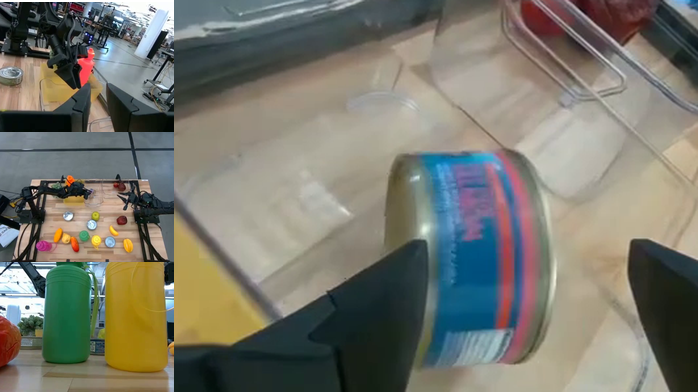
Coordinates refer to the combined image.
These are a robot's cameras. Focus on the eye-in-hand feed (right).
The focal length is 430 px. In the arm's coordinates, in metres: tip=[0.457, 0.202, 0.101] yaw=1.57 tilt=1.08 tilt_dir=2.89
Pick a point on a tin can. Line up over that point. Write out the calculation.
Tin can: at (472, 252)
Going straight down, the gripper lands at: (495, 294)
Error right in the picture ≈ -0.010 m
Error up in the picture ≈ 0.010 m
Picture right, in the arm's axes = (cos(yaw), sin(yaw)) = (cos(1.57), sin(1.57)) = (0.001, 1.000)
Picture up, in the arm's axes = (-sin(yaw), cos(yaw)) = (-1.000, 0.001)
Move = error right · picture right + error up · picture up = -0.010 · (0.001, 1.000) + 0.010 · (-1.000, 0.001) = (-0.010, -0.010) m
New position = tip + move = (0.457, 0.202) + (-0.010, -0.010) = (0.447, 0.192) m
Length of the move = √((-0.010)² + (-0.010)²) = 0.014 m
Lined up to begin with (within 0.02 m)? 0.014 < 0.02, so yes
